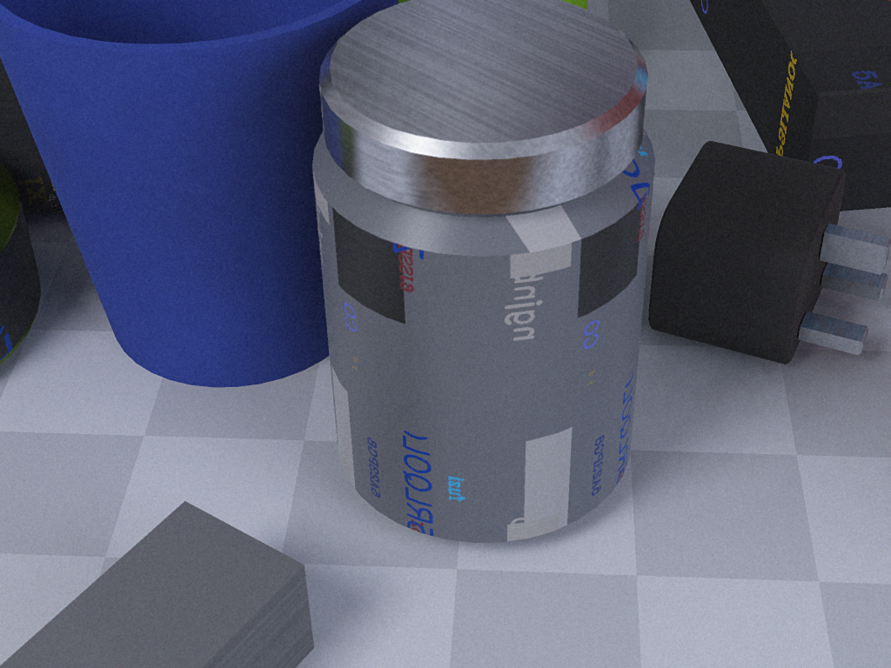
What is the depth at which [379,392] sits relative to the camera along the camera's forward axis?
0.930 feet

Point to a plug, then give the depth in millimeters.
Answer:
[760, 256], 329 millimeters

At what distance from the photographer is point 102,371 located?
13.87 inches

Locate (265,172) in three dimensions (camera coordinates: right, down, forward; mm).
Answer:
(-37, -33, 302)

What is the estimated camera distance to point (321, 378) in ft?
1.145

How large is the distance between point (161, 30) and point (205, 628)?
0.163m

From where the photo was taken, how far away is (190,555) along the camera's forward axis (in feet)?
0.900

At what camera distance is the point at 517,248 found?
0.833 ft

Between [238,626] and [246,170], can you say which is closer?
[238,626]

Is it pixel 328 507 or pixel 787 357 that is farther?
pixel 787 357

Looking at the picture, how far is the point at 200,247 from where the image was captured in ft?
1.028

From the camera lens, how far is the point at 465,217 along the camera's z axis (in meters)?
0.254

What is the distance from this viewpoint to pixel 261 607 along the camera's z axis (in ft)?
0.867

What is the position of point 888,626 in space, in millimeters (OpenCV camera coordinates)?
(87, 57, 289)

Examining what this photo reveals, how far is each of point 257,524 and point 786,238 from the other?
0.434ft

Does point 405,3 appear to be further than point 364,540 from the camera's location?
No

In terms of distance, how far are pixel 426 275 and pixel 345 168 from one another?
2.4 centimetres

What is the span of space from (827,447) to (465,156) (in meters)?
0.129
